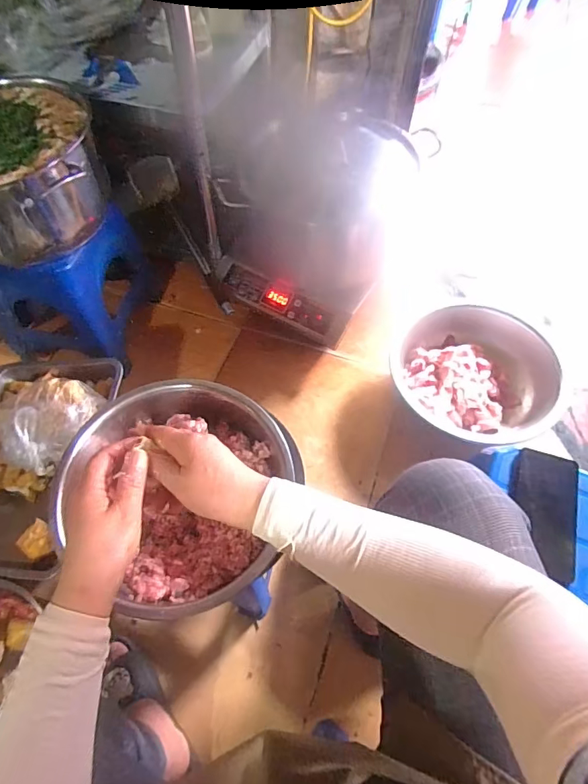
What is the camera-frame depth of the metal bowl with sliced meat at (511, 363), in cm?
96.5
